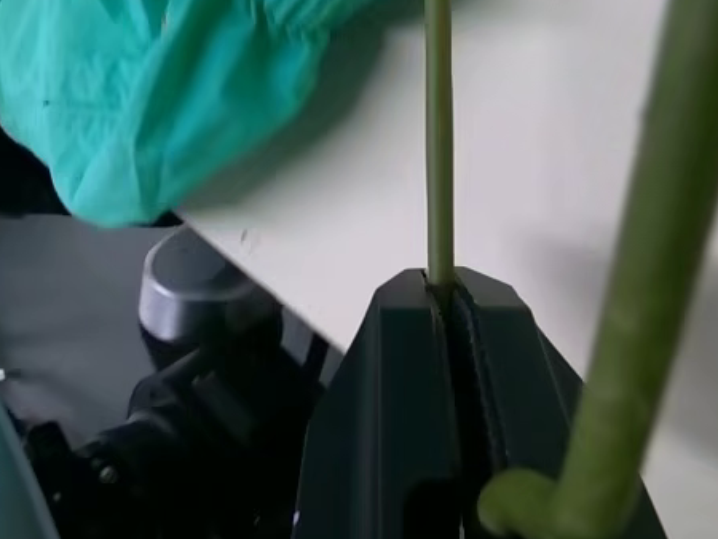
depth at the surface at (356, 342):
7.3 cm
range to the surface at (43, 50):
19.0 cm
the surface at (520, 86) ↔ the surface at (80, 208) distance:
13.4 cm
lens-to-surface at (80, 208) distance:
18.8 cm
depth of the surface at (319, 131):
16.0 cm
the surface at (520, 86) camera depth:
12.3 cm
